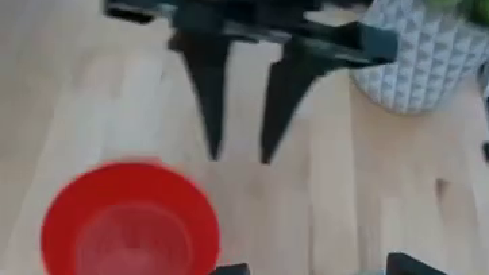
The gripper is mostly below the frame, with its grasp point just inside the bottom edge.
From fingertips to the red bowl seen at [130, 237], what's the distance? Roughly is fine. 26cm.
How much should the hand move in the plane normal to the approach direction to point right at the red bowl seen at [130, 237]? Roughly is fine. 12cm left, 9cm down.
